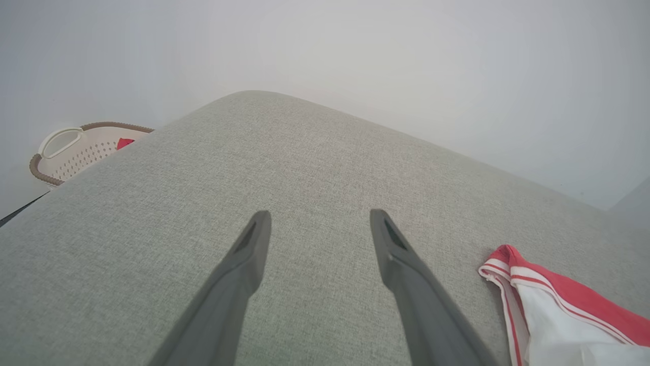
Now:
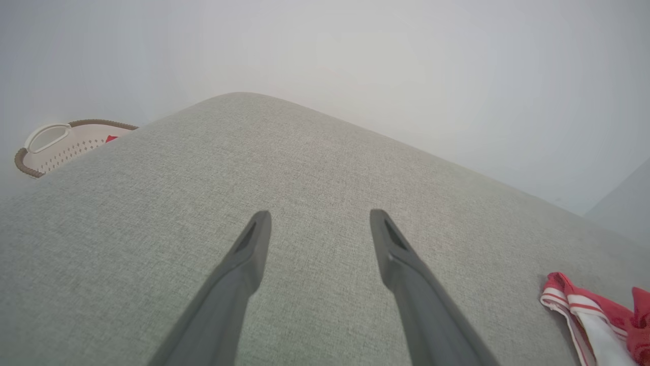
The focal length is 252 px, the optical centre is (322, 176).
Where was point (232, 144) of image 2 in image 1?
[244, 149]
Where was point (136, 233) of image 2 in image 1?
[149, 251]
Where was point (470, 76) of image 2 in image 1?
[489, 66]
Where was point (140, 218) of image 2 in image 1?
[153, 235]
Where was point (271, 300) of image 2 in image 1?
[290, 321]
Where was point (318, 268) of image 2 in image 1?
[338, 284]
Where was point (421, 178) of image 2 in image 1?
[442, 179]
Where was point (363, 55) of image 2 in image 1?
[375, 47]
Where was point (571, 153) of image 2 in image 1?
[597, 145]
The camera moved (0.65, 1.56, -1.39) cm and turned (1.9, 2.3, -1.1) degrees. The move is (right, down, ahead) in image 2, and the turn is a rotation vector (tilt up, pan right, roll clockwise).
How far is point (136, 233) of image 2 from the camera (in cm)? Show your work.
Match in image 1: (149, 251)
Lens distortion: small
Without the rotation = (149, 251) rotated by (-1.9, -2.3, 1.1) degrees = (130, 259)
Parallax in y = 259 - 233 = 26 px
Pixels from centre = 259 - 176 = 83 px
Depth = (focal length * move down - pixels from centre * move ahead) / parallax = (252 * 1.56 - 83 * (-1.39)) / 26 = (393.12 - (-115.37)) / 26 = 508.49 / 26 = 19.6 cm
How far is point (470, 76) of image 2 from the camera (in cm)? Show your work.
Match in image 1: (489, 66)
Lens distortion: small
Without the rotation = (489, 66) rotated by (-1.9, -2.3, 1.1) degrees = (475, 81)
Parallax in x = 475 - 470 = 5 px, too small to triangulate
Depth by eye: about 57.5 cm
